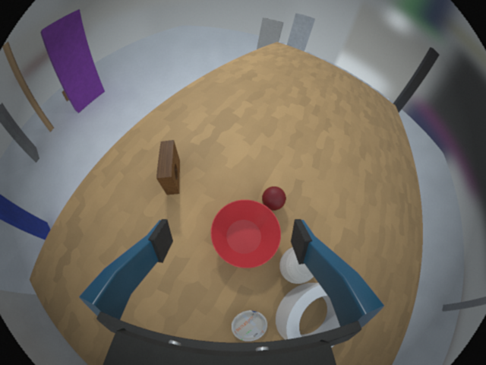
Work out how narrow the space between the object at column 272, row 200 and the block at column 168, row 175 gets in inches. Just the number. 5.4
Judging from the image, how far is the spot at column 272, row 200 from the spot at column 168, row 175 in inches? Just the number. 6.2
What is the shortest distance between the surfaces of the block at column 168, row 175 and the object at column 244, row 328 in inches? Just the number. 8.4
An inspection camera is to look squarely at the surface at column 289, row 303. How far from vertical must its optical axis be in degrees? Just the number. 90
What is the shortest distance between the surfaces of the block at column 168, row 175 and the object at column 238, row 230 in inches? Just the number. 3.2
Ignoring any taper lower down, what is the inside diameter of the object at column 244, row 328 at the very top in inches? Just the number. 1.9
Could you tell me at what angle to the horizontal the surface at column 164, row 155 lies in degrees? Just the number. 0
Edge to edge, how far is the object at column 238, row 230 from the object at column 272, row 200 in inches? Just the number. 0.4
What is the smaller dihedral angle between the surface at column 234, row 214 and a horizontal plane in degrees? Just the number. 54
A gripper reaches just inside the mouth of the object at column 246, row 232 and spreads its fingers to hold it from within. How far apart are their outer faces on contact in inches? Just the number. 3.8
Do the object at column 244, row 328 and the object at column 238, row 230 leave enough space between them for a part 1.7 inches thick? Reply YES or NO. YES.
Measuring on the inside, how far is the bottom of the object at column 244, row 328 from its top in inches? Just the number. 0.3
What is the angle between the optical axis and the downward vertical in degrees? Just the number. 29
